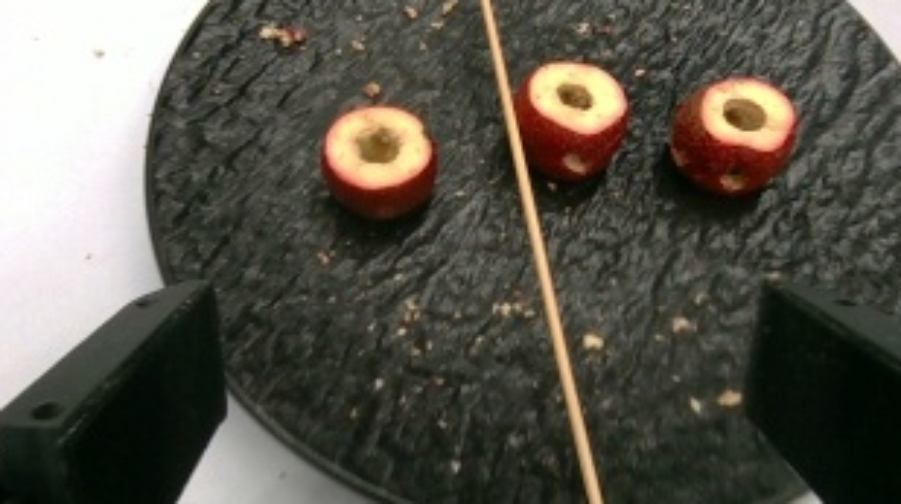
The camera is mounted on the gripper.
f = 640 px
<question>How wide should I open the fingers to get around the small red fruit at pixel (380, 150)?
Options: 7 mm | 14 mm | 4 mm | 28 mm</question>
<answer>28 mm</answer>
